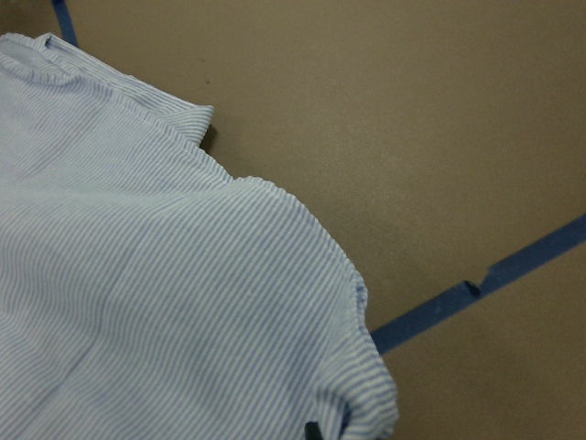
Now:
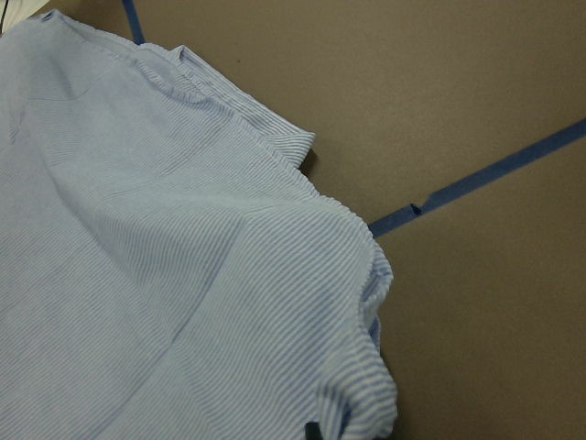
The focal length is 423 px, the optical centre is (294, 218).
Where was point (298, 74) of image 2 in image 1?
[287, 101]
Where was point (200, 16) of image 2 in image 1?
[154, 27]
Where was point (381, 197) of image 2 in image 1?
[420, 270]
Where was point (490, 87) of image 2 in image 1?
[542, 121]
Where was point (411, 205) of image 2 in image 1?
[465, 283]
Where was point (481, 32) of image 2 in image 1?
[517, 54]
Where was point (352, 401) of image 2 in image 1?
moved
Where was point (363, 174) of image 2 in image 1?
[391, 236]
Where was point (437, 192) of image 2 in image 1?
[497, 264]
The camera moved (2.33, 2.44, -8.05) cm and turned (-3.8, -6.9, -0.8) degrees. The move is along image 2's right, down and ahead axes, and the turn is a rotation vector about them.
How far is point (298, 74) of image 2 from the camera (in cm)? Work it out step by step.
Match in image 1: (287, 101)
Lens distortion: small
With the camera's turn undone = (287, 101) rotated by (3.8, 6.9, 0.8) degrees = (340, 70)
Parallax in x = 340 - 298 = 42 px
Pixels from centre = 340 - 294 = 46 px
Depth = (focal length × move right - pixels from centre × move ahead) / parallax = (423 × 2.33 - 46 × (-8.05)) / 42 = (985.59 - (-370.3)) / 42 = 1355.89 / 42 = 32.3 cm
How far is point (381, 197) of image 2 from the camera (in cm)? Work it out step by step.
Match in image 1: (420, 270)
Lens distortion: small
With the camera's turn undone = (420, 270) rotated by (3.8, 6.9, 0.8) degrees = (476, 246)
Parallax in x = 476 - 381 = 95 px
Pixels from centre = 476 - 294 = 182 px
Depth = (focal length × move right - pixels from centre × move ahead) / parallax = (423 × 2.33 - 182 × (-8.05)) / 95 = (985.59 - (-1465.1)) / 95 = 2450.69 / 95 = 25.8 cm
